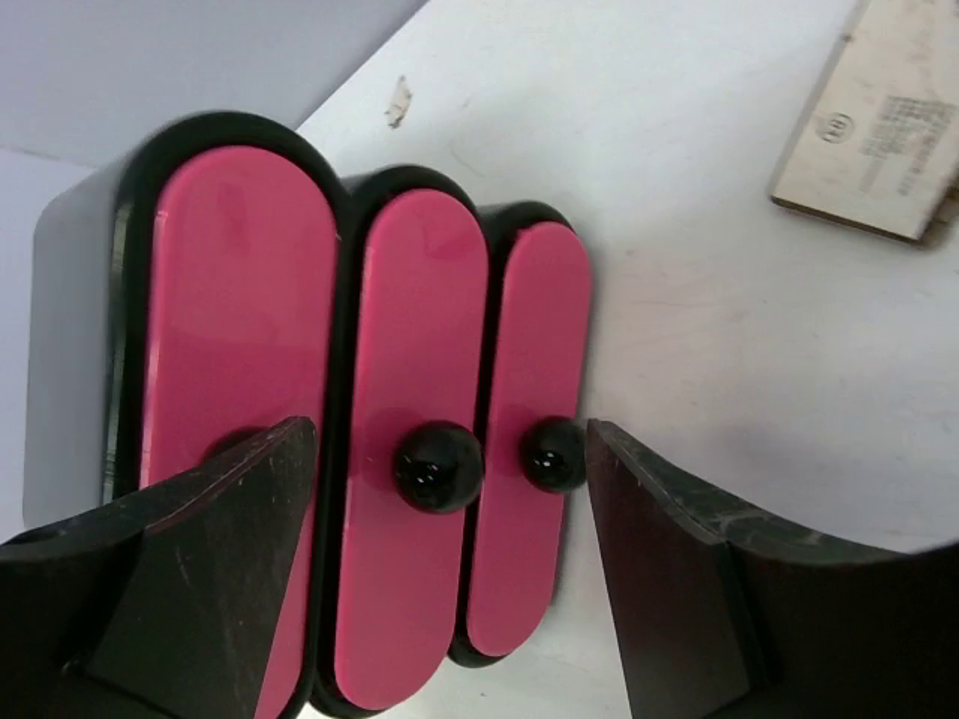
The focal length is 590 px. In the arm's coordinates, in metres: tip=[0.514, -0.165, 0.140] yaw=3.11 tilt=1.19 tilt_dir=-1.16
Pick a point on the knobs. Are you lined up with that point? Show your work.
Knobs: pixel (438, 466)
Where the gripper would land if it went straight down: (680, 432)
Error right in the image ≈ -0.039 m
Error up in the image ≈ -0.011 m
Image right, in the arm's axes = (cos(yaw), sin(yaw)) = (cos(3.11), sin(3.11)) = (-1.000, 0.032)
Image up, in the arm's axes = (-sin(yaw), cos(yaw)) = (-0.032, -1.000)
Move = error right × image right + error up × image up = -0.039 × (-1.000, 0.032) + (-0.011) × (-0.032, -1.000) = (0.039, 0.010) m
New position = tip + move = (0.514, -0.165) + (0.039, 0.010) = (0.553, -0.155) m
Distance to move = √(0.039² + 0.010²) = 0.040 m
Lined up (within 0.02 m)? 0.040 ≥ 0.02, so no
